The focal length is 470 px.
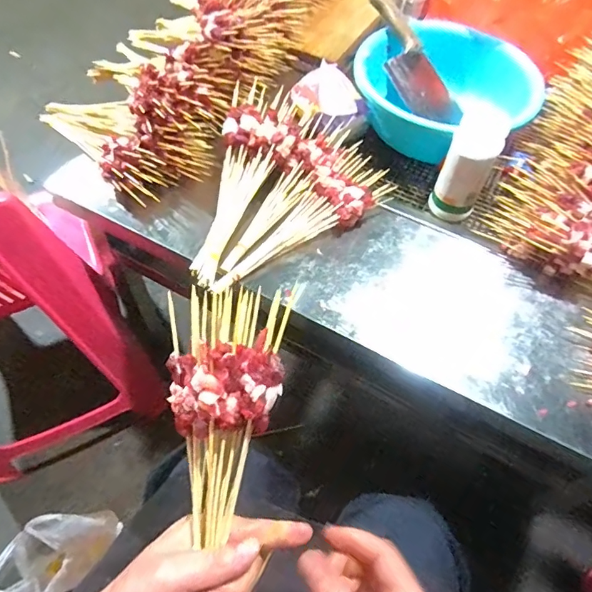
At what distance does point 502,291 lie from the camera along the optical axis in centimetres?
63.8

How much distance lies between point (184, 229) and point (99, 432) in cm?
59.0

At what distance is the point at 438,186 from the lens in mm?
692

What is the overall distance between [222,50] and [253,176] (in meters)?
0.20

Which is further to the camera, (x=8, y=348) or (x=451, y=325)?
(x=8, y=348)

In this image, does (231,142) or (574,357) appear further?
(231,142)

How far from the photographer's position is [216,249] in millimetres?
623

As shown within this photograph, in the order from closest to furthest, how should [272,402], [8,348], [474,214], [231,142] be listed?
[272,402], [231,142], [474,214], [8,348]

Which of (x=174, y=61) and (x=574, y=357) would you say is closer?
(x=574, y=357)

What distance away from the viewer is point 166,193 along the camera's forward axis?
69.1cm

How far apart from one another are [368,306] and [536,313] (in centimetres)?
22.1

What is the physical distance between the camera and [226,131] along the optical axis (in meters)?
0.65

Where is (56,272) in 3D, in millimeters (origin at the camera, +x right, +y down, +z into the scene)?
(-374, -37, 733)

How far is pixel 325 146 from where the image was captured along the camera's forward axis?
689mm

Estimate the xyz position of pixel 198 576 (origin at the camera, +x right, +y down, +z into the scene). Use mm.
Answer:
(-66, 189, 317)

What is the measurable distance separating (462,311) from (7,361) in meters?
1.09

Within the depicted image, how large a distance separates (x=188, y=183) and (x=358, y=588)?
0.56 m

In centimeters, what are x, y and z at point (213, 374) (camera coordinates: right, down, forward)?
(-5.3, 5.0, 29.8)

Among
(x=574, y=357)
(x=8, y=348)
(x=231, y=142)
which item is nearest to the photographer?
(x=574, y=357)

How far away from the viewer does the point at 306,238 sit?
2.172ft

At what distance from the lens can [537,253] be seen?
2.085ft

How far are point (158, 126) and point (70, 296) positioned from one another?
31.6 centimetres

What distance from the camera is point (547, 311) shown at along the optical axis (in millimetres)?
615
